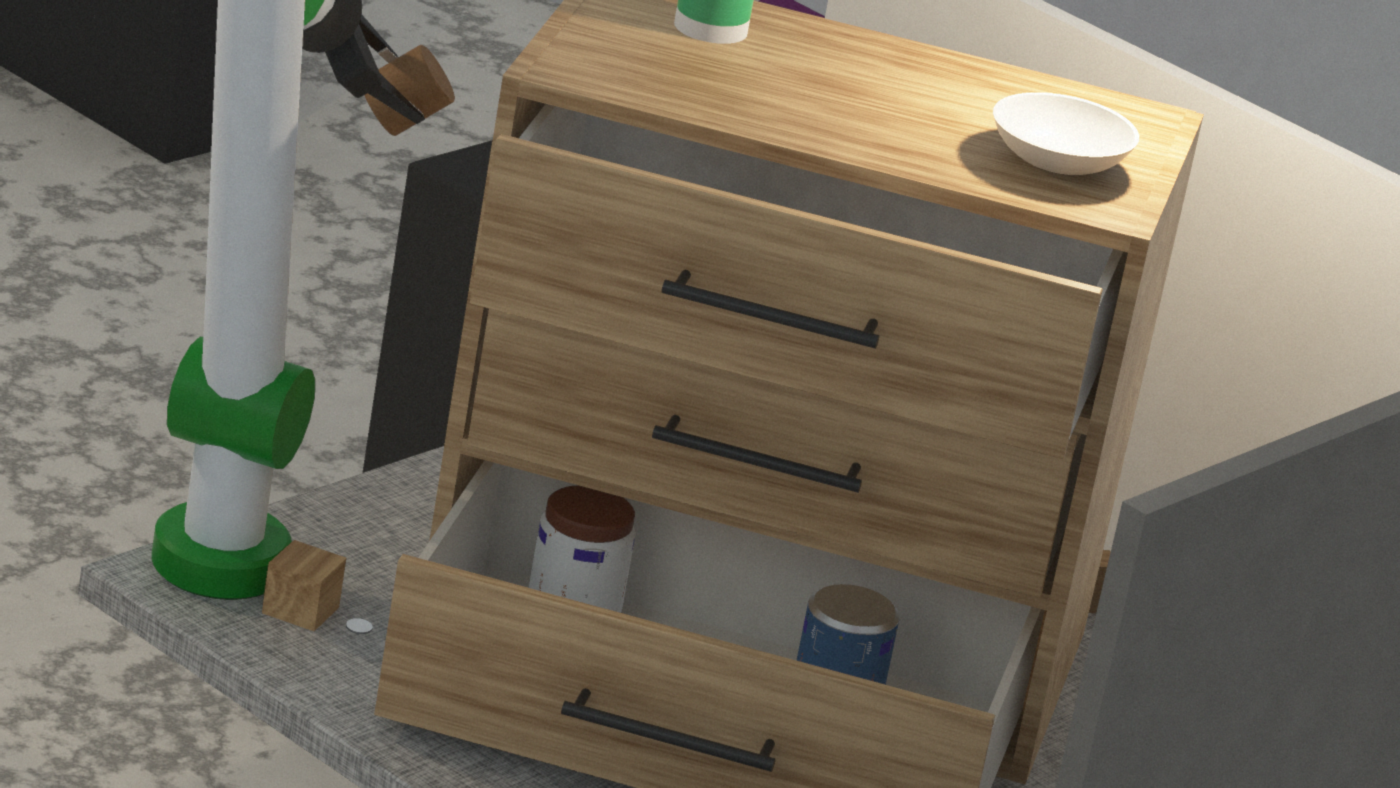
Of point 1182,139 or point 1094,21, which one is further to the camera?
point 1094,21

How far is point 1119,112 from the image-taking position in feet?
12.58

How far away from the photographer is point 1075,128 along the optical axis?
3.76 meters

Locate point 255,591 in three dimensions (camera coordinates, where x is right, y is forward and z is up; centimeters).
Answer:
(-36.3, 389.6, -16.1)

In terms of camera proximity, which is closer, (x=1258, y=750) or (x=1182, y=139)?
(x=1258, y=750)

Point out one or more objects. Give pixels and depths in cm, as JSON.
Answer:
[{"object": "cylinder", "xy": [415, 87], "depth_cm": 401.9}, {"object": "bowl", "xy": [1064, 132], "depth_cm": 375.8}]

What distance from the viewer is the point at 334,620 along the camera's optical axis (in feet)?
12.77

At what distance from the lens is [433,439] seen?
5212 millimetres

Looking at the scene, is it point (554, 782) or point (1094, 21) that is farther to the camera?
point (1094, 21)

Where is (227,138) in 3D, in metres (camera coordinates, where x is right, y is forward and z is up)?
(-0.364, 3.680, 0.197)

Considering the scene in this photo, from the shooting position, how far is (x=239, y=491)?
152.36 inches

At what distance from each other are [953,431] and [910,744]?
0.25m

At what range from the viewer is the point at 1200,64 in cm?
692.4

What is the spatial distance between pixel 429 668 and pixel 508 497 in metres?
0.28

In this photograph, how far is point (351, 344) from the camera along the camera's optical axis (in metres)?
6.12

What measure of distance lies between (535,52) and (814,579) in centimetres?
50.2

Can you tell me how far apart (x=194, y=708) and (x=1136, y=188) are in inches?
73.92

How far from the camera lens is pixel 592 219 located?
363.7 cm
